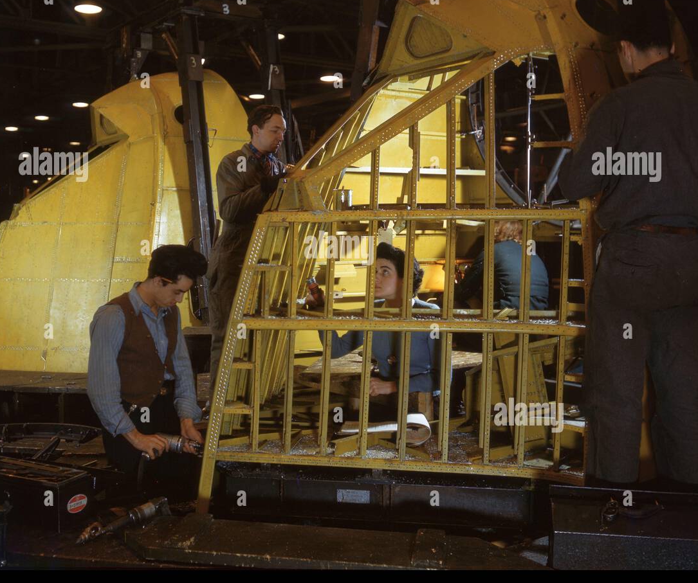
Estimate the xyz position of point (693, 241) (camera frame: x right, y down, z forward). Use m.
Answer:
(1.66, -0.24, 3.62)

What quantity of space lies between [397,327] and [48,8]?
36.7ft

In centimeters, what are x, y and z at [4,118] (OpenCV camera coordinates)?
(-784, -393, 1678)

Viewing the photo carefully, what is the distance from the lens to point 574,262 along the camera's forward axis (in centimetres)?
884

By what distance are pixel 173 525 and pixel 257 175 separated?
2.61 m

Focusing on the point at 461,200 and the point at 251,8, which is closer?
the point at 251,8

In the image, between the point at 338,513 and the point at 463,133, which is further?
the point at 463,133

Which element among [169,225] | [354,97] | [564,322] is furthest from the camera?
[169,225]

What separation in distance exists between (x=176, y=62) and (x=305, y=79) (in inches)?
340

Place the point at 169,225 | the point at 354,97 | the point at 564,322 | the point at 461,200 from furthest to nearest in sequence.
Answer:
1. the point at 461,200
2. the point at 169,225
3. the point at 354,97
4. the point at 564,322

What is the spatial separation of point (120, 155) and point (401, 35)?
13.7ft

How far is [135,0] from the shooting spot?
41.8 ft

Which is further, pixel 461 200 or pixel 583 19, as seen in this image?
pixel 461 200

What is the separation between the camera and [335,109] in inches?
704

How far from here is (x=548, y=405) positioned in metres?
4.33

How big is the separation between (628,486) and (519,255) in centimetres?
236

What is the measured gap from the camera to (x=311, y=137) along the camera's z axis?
1500 centimetres

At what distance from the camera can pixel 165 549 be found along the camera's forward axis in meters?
3.79

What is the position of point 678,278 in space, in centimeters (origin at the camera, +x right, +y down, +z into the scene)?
(156, -6, 356)

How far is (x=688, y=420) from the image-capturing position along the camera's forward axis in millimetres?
3705

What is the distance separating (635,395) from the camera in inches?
144

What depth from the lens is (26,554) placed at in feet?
12.9

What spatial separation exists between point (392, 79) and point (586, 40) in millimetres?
1208
